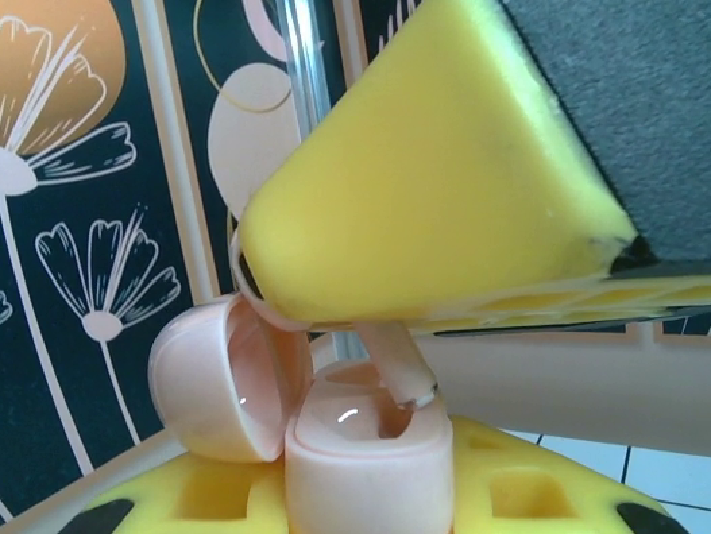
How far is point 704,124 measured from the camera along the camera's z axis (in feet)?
0.157

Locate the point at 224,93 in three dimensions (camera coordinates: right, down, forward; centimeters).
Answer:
(-16.9, -22.5, 68.6)

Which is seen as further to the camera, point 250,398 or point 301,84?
point 301,84

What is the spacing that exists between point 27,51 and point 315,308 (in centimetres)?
55.8

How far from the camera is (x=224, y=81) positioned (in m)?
0.686

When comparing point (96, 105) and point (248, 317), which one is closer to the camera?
point (248, 317)

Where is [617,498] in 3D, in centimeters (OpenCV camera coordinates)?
(3.1, 2.7, 6.3)

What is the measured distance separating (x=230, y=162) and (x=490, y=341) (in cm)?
43.6

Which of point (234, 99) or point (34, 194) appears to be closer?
point (34, 194)

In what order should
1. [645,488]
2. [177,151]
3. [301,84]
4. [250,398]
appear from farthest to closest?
[301,84]
[177,151]
[645,488]
[250,398]

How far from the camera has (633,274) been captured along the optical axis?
0.155 feet

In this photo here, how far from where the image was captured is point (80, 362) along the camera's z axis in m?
0.524

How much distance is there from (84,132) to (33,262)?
0.138 meters

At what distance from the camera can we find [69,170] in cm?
51.8

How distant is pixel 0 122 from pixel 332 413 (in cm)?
52.6

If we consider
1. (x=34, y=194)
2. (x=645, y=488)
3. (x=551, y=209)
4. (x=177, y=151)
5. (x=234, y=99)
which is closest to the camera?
(x=551, y=209)

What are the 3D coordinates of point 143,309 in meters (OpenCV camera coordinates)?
(-0.229, 0.046, 0.583)

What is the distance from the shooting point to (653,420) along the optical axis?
2.164ft

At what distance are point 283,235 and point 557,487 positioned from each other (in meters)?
0.046

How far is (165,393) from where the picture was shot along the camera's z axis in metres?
0.069

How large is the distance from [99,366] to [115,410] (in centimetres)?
5.1

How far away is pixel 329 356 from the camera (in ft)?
2.819

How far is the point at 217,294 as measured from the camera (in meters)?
0.670
